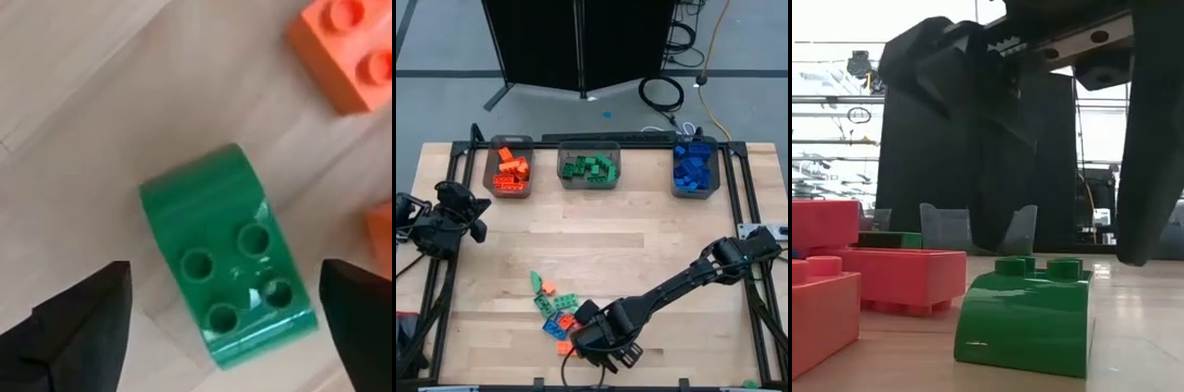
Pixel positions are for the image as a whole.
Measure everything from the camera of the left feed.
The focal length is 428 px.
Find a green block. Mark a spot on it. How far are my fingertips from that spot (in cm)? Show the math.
Where the fingertips would meet: at (228, 277), depth ≈ 10.9 cm
Green block: at (228, 256), depth ≈ 10.9 cm
Forward = object depth - fingertip depth = 10.9 - 10.9 = 0.0 cm
Right of the fingertips ≈ 0.0 cm
Down from the fingertips ≈ -0.5 cm
Total distance = √(forward² + right² + down²) = √(0.0² + 0.0² + (-0.5)²) = 0.5 cm
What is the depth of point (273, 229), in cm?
10.8
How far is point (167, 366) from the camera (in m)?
0.14
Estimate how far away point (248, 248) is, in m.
0.11
